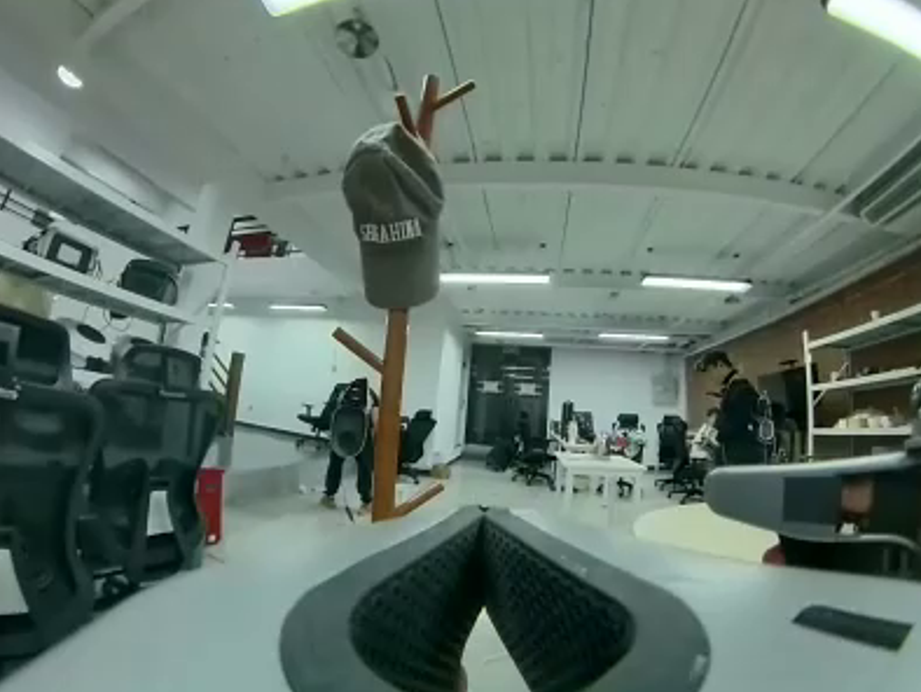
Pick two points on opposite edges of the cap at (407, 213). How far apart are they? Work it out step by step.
Actual size ≈ 12.4 cm
Edges: (355, 224), (442, 206)
Size in the image = sqrt((442 - 355)^2 + (224 - 206)^2) = 89 px
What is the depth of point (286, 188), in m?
2.728
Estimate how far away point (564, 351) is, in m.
5.415
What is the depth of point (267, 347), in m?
5.138
